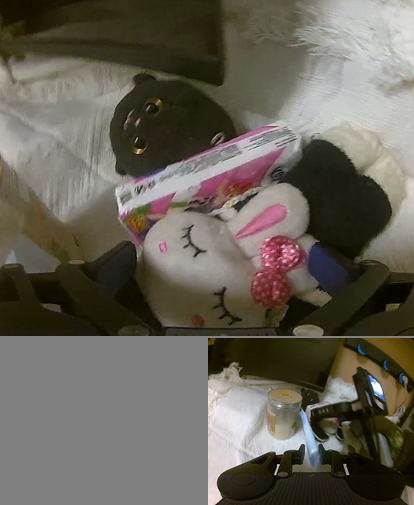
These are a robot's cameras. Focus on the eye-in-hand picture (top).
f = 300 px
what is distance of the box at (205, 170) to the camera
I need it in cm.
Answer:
14 cm.
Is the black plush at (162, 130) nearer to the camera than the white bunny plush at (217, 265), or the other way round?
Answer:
The white bunny plush.
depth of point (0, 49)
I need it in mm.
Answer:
316 mm.
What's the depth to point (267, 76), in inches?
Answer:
8 in.
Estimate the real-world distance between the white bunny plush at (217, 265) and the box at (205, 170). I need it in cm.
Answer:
5 cm.
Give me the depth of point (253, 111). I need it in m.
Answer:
0.21 m.
